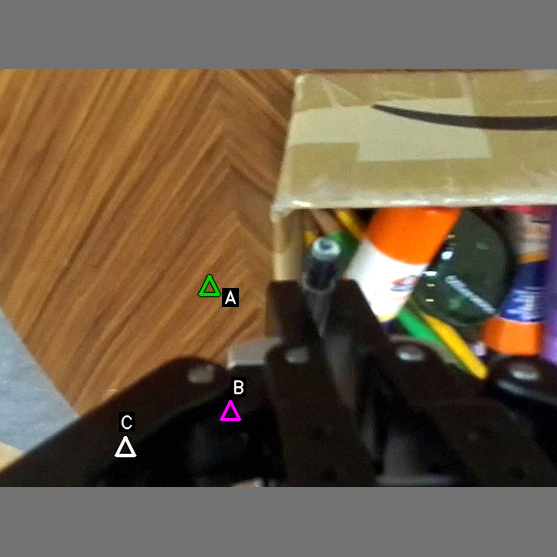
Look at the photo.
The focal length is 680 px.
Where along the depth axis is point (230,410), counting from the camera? 12.0 cm from the camera.
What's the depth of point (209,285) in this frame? Its depth is about 41.0 cm.
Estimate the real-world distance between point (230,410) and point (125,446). About 2.5 cm.
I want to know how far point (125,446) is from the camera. 9.9 cm, roughly.
